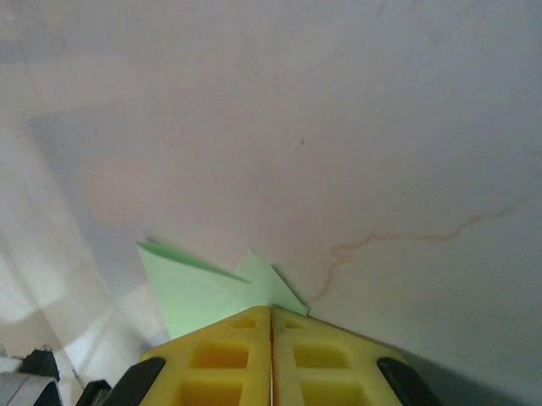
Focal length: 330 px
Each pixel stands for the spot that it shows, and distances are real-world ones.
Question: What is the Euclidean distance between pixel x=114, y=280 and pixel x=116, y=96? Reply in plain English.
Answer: Close to 4.9 inches.

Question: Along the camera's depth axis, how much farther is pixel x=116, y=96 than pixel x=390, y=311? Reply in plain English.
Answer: I'd say 1.6 inches.

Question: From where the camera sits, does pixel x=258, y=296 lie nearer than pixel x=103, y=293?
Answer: Yep.

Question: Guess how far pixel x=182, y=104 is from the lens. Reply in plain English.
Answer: Approximately 3.3 inches.

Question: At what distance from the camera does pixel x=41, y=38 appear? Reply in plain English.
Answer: The depth is 5.1 inches.

